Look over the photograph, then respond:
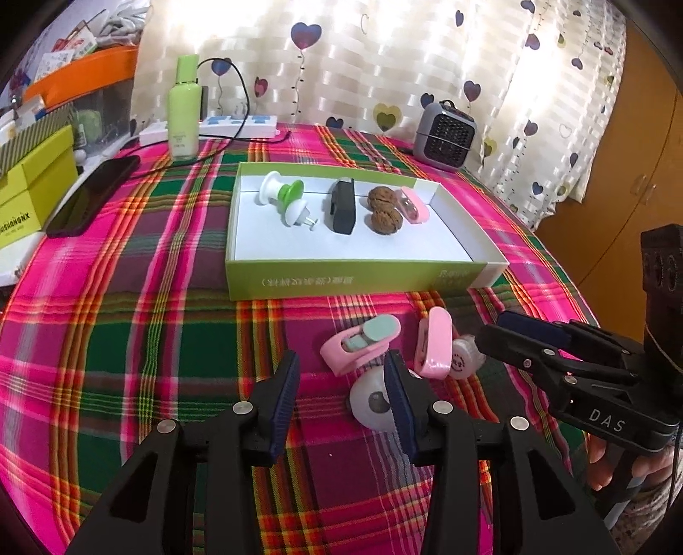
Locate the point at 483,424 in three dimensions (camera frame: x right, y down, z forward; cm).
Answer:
(4.7, 4.4, 7.0)

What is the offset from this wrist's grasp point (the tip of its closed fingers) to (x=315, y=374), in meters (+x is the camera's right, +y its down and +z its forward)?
(-0.014, 0.013, 0.015)

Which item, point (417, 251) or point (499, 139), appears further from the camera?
point (499, 139)

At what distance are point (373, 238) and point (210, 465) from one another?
0.221 m

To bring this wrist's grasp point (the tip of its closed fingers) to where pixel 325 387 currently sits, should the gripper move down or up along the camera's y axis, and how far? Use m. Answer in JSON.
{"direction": "down", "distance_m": 0.020}

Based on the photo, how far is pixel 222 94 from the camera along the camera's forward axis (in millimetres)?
418

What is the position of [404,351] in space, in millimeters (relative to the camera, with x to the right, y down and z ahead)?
(42, 40, 169)

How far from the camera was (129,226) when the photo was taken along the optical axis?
18.6 cm

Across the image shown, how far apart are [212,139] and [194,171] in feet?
0.427

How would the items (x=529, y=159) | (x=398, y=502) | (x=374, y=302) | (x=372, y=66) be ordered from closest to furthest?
1. (x=398, y=502)
2. (x=374, y=302)
3. (x=372, y=66)
4. (x=529, y=159)

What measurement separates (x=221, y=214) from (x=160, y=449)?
8.39 inches

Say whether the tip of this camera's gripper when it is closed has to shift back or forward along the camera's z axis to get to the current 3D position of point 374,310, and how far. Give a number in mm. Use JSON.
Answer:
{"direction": "forward", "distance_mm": 55}

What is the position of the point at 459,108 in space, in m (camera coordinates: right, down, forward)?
(0.329, -0.507, 0.550)

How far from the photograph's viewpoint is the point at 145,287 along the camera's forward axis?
5.96 inches

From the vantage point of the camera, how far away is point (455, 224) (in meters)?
0.281

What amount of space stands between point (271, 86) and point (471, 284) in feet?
1.756

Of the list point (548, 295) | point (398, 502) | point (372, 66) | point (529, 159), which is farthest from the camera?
point (529, 159)

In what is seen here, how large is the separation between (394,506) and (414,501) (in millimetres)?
12

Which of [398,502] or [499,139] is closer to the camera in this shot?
[398,502]

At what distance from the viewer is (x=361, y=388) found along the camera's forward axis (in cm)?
13.2

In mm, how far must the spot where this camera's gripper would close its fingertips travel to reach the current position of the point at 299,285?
58

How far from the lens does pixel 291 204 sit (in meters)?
0.213

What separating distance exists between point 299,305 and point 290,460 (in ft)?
0.321

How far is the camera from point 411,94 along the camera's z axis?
0.484 meters

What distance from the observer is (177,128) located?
0.800 ft

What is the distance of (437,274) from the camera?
193mm

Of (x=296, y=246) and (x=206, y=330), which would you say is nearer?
(x=206, y=330)
